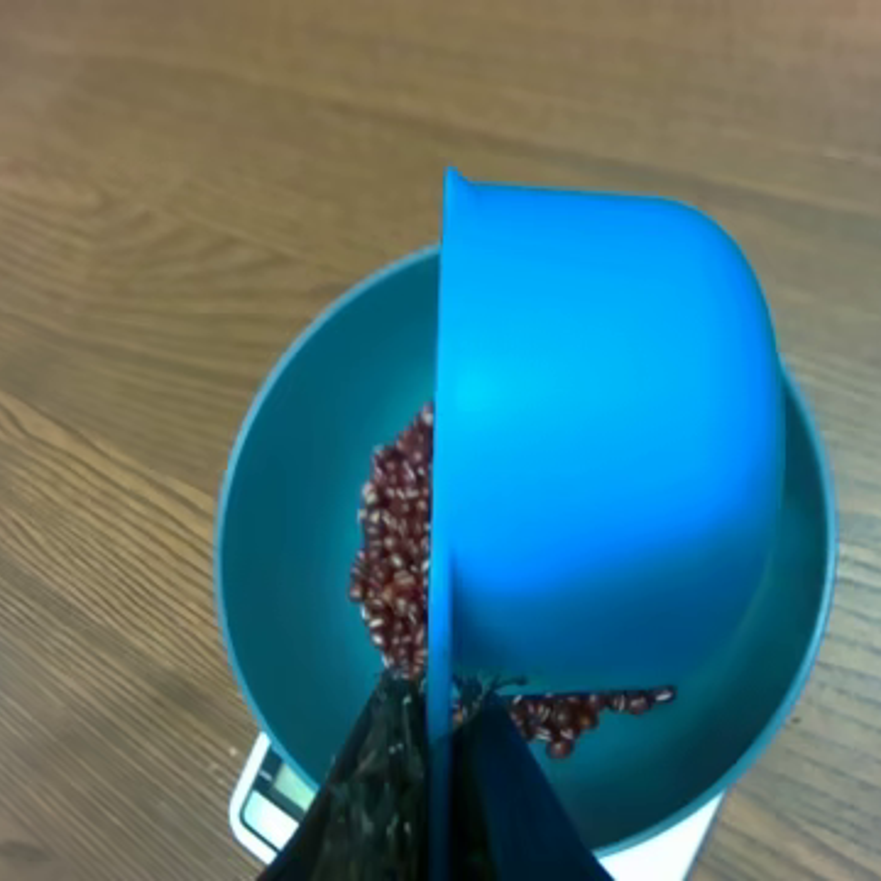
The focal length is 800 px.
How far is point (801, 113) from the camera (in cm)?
32.5
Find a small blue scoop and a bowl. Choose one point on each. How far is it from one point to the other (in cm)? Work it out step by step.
Small blue scoop: pixel (605, 356), depth ≈ 9.8 cm
Bowl: pixel (351, 382), depth ≈ 26.4 cm
Gap across the image ≈ 5.4 cm
Depth gap = 26.4 - 9.8 = 16.6 cm
Total distance = sqrt(gap across the image^2 + depth gap^2) = sqrt(5.4^2 + 16.6^2) = 17.5 cm
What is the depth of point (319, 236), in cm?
38.6
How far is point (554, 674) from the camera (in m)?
0.111
